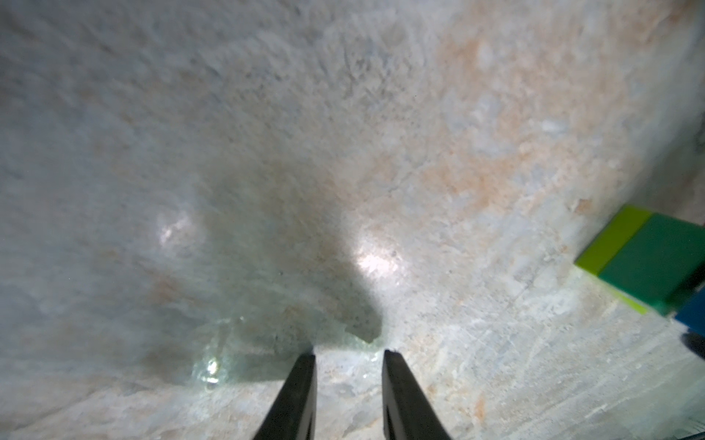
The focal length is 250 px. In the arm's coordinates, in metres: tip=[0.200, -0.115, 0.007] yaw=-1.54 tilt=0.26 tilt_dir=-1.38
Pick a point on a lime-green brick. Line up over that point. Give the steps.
Lime-green brick: pixel (613, 237)
Where the gripper would land: (346, 355)
Error right in the picture: about 0.119 m
Error up in the picture: about 0.035 m
Picture right, in the arm's axes = (cos(yaw), sin(yaw)) = (cos(-1.54), sin(-1.54)) = (0.031, -1.000)
Picture up, in the arm's axes = (-sin(yaw), cos(yaw)) = (1.000, 0.031)
Move = error right * picture right + error up * picture up = 0.119 * (0.031, -1.000) + 0.035 * (1.000, 0.031) = (0.039, -0.118) m
Goal = tip + move = (0.200, -0.115) + (0.039, -0.118) = (0.239, -0.233) m
Distance to move = sqrt(0.039^2 + (-0.118)^2) = 0.124 m
Lined up to begin with (within 0.02 m)? 0.124 >= 0.02, so no
